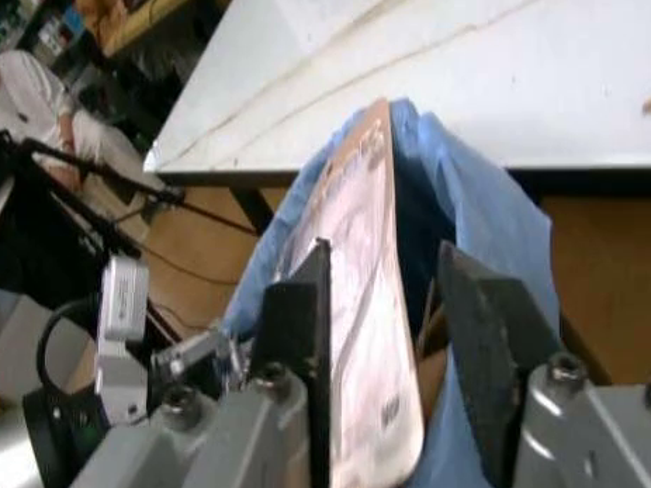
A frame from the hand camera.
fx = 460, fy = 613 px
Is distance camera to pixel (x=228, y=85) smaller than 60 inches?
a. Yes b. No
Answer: a.
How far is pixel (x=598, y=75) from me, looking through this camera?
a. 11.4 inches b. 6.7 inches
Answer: a.
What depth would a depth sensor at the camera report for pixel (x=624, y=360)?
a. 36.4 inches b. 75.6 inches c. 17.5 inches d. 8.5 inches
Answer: a.
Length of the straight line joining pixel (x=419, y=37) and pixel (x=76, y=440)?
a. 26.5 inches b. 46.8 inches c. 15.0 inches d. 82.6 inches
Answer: c.
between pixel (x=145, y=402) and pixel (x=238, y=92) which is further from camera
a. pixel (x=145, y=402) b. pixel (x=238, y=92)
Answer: b.
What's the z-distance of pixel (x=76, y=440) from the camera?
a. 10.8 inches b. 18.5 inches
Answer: a.
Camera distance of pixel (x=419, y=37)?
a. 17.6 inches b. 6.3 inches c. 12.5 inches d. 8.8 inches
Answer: a.
